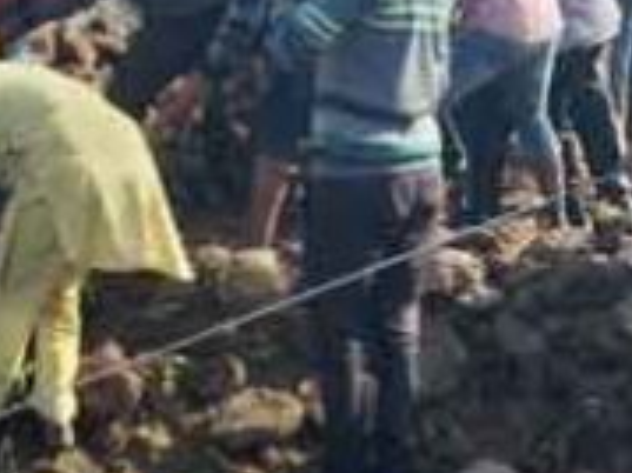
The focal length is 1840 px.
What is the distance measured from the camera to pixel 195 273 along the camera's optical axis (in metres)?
5.97

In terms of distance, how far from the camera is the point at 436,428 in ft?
18.0

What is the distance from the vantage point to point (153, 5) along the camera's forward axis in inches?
246

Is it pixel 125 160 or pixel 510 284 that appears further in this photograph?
pixel 510 284

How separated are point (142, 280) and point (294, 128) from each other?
0.70m

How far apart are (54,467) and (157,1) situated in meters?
1.81

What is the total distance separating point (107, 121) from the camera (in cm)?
488

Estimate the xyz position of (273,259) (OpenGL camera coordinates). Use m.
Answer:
(-0.13, -0.07, -5.79)

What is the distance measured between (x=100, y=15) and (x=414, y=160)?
3.00 meters

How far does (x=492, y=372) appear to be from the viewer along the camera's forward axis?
18.7ft

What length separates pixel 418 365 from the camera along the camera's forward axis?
17.4 feet

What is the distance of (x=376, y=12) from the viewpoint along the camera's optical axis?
474 centimetres

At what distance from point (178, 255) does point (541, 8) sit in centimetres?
159

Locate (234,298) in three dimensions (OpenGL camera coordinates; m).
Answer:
(-0.25, -0.19, -5.73)

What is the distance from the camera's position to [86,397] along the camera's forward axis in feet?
17.6

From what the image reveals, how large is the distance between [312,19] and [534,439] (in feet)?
4.96

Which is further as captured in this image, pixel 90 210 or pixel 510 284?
pixel 510 284

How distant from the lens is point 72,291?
500 centimetres

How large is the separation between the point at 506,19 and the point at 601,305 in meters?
0.90

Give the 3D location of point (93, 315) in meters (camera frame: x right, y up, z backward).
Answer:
(-0.71, -0.26, -5.92)

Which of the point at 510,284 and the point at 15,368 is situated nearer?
the point at 15,368
